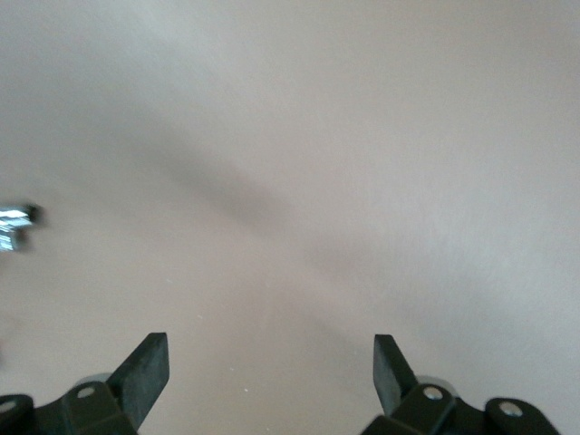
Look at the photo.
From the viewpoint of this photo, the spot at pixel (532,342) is 12.6 inches away.
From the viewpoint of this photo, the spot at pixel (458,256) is 12.0 inches away.
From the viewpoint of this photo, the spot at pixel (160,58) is 10.9 inches away.
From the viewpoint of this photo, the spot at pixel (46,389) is 13.3 inches away.
